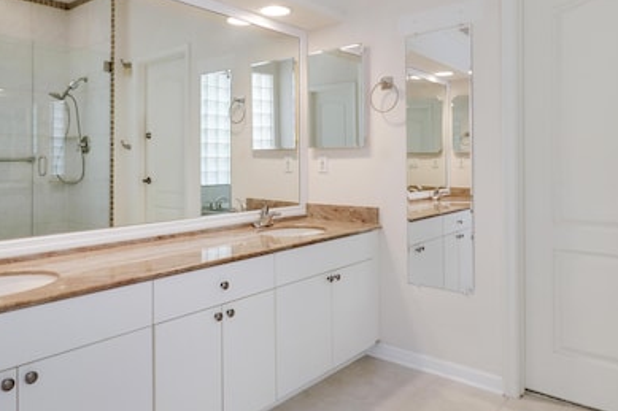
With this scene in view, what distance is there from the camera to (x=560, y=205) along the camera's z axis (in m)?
2.43

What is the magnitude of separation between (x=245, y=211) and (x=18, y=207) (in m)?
1.31

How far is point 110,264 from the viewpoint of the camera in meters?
1.77

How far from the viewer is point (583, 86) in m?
2.30

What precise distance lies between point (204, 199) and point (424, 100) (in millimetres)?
1396

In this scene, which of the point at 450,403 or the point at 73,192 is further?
the point at 450,403

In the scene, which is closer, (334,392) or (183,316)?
(183,316)

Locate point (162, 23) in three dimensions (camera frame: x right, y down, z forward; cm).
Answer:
(-77, -96, 230)

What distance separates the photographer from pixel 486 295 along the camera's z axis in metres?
2.57

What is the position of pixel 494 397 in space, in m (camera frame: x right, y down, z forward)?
(0.94, 0.97, 2.54)

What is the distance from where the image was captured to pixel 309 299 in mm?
2379

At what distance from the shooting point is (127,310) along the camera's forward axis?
1551 millimetres

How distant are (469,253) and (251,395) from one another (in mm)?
1363

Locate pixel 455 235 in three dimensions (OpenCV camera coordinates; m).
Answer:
(0.80, 0.16, 2.67)

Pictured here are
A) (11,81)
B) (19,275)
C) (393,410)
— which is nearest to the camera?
(19,275)

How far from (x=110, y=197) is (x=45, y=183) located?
0.29 metres

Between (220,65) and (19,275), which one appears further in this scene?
(220,65)

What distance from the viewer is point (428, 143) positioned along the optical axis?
269 cm

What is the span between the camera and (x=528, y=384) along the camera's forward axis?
8.46ft

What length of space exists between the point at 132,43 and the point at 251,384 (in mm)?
1716

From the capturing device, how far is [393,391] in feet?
8.48

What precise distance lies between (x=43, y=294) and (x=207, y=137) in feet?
4.81

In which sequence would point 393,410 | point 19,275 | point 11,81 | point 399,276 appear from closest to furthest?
1. point 19,275
2. point 11,81
3. point 393,410
4. point 399,276
